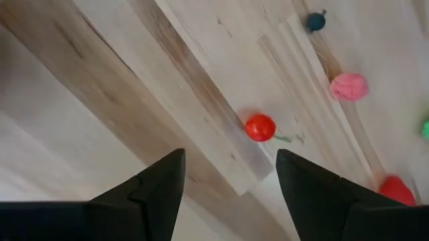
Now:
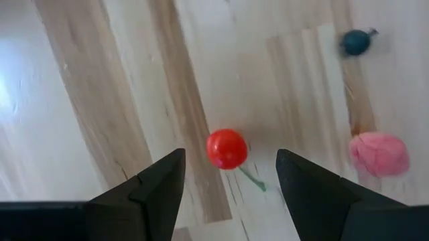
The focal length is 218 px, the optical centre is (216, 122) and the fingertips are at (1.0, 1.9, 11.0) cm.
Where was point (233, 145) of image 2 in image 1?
[265, 124]
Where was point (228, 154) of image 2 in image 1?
[264, 132]
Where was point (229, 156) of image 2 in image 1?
[265, 132]
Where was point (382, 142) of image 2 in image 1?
[351, 80]
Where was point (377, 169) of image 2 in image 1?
[353, 97]
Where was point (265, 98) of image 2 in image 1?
[269, 81]
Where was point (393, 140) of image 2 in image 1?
[356, 77]
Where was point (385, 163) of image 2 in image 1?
[356, 92]
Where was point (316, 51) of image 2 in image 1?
[291, 35]
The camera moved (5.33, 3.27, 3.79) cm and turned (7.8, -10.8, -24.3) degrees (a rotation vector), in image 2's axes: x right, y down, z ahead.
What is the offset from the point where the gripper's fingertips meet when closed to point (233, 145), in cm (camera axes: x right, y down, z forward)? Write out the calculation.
Same point in image 1: (265, 124)
Lens distortion: small
Without the rotation = (265, 124) rotated by (-7.8, 10.8, 24.3) degrees = (298, 185)
Disparity in x = 298 - 233 = 65 px
Pixels from centre = 298 - 216 = 82 px
Depth = (focal length * move right - pixels from centre * move ahead) / disparity = (218 * 5.33 - 82 * 3.79) / 65 = (1161.94 - 310.78) / 65 = 851.16 / 65 = 13.1 cm
Right of the camera = (x - centre x) * depth / focal length = (233 - 216) * 13.1 / 218 = 1.0 cm
Down from the camera = (y - centre y) * depth / focal length = (145 - 122) * 13.1 / 218 = 1.4 cm
Offset = (right, down, depth) - fingertips = (1.0, 1.4, 13.1) - (1.0, 1.9, 11.0) = (0.0, -0.5, 2.1) cm
Is that point where the fingertips would close? no
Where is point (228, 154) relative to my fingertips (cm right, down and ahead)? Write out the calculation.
Same point in image 1: (264, 132)
Lens distortion: small
Without the rotation = (264, 132) rotated by (-7.8, 10.8, 24.3) degrees = (294, 192)
Disparity in x = 294 - 228 = 66 px
Pixels from centre = 294 - 216 = 78 px
Depth = (focal length * move right - pixels from centre * move ahead) / disparity = (218 * 5.33 - 78 * 3.79) / 66 = (1161.94 - 295.62) / 66 = 866.32 / 66 = 13.1 cm
Right of the camera = (x - centre x) * depth / focal length = (228 - 216) * 13.1 / 218 = 0.7 cm
Down from the camera = (y - centre y) * depth / focal length = (154 - 122) * 13.1 / 218 = 1.9 cm
Offset = (right, down, depth) - fingertips = (0.7, 1.9, 13.1) - (1.0, 1.9, 11.0) = (-0.3, 0.0, 2.1) cm
Is that point where the fingertips would close? no
